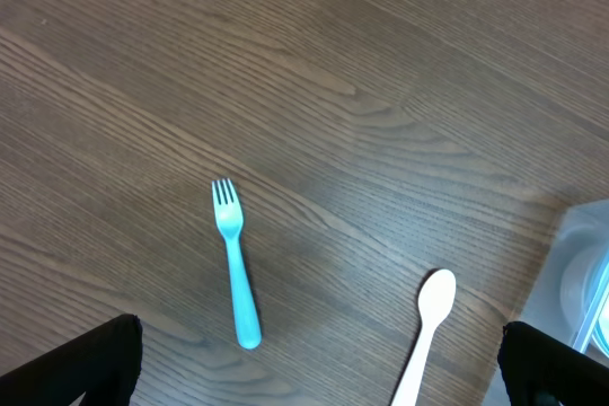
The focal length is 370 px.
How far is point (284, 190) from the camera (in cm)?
35.6
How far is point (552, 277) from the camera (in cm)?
36.0
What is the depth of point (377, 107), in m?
0.367
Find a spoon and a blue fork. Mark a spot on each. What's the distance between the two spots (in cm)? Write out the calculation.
Spoon: at (437, 294), depth ≈ 34.7 cm
Blue fork: at (228, 209), depth ≈ 34.4 cm
Gap across the image ≈ 21.3 cm
Depth gap = 34.7 - 34.4 = 0.3 cm
Total distance = sqrt(gap across the image^2 + depth gap^2) = sqrt(21.3^2 + 0.3^2) = 21.3 cm
